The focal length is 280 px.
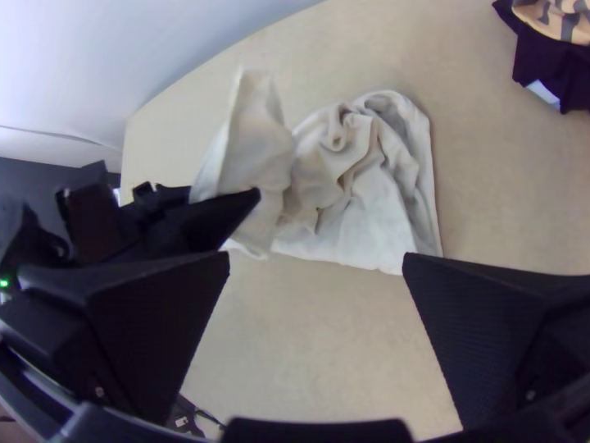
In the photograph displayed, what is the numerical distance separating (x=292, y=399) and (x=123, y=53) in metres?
0.717

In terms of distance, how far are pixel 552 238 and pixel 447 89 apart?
0.187 m

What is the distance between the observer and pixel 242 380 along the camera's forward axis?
0.428 metres

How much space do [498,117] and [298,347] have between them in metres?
0.361

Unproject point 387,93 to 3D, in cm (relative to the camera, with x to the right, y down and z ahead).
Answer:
(9.6, -13.3, 26.4)

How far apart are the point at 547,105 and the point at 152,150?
73.2 centimetres

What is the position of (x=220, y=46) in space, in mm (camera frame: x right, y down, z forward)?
(-158, -344, 472)

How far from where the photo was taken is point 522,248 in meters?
0.200

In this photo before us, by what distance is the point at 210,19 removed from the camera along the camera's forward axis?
391mm

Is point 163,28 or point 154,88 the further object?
point 154,88

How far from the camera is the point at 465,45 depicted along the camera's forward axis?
0.216 m

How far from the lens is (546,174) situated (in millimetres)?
182

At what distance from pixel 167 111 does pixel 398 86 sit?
519mm

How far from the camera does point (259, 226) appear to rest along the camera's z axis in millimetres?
252

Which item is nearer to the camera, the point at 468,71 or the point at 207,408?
the point at 468,71

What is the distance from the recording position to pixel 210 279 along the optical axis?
91 millimetres

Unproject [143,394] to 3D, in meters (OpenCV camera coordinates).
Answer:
(-0.040, 0.046, 0.056)

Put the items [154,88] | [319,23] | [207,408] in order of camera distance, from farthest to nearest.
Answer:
[154,88] > [207,408] > [319,23]

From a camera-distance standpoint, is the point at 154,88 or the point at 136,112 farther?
the point at 136,112

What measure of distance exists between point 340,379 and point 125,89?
78.6cm

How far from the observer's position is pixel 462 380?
0.064 meters

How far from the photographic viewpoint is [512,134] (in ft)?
0.656

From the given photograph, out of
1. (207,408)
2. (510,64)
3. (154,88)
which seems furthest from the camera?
(154,88)
